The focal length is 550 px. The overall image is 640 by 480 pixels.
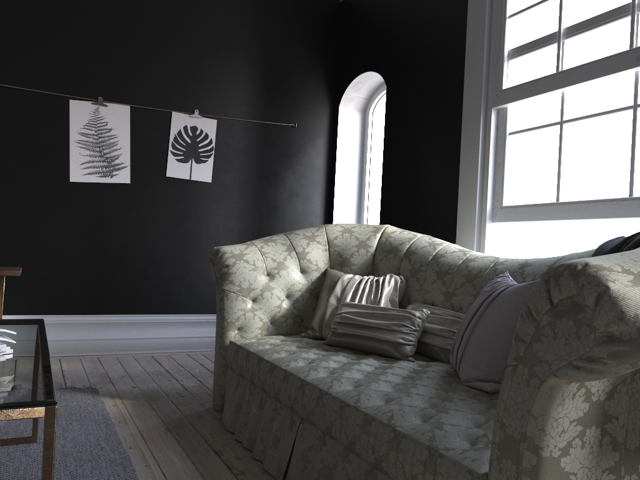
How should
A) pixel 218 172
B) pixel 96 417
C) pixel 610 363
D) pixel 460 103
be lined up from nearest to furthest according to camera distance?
pixel 610 363
pixel 96 417
pixel 460 103
pixel 218 172

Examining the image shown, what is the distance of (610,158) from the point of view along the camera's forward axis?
284 cm

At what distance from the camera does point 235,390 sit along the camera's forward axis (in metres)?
2.90

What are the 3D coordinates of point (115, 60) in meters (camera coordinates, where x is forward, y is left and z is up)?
(4.61, 1.70, 1.59)

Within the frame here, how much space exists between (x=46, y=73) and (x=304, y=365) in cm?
345

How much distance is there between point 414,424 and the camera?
1659mm

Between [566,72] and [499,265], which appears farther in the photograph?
[566,72]

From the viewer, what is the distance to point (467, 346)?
2.16 meters

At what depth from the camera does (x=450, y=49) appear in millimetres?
4043

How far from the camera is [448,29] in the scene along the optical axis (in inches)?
160

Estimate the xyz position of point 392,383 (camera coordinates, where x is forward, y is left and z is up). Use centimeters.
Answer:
(210, -27, -50)

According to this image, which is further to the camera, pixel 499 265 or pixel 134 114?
pixel 134 114

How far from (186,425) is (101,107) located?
9.52 feet

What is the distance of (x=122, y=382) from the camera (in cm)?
370

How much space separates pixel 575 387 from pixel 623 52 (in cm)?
223

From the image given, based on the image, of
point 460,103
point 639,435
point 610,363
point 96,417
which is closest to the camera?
point 610,363

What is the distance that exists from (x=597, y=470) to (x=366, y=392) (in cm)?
86

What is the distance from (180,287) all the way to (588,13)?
3.66m

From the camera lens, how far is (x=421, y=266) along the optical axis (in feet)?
10.2

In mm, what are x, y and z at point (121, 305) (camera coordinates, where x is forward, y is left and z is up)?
(4669, 1672, -457)

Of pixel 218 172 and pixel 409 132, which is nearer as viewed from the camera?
pixel 409 132

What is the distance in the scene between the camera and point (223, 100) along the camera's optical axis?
5.04m

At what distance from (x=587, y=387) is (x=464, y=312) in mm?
1574
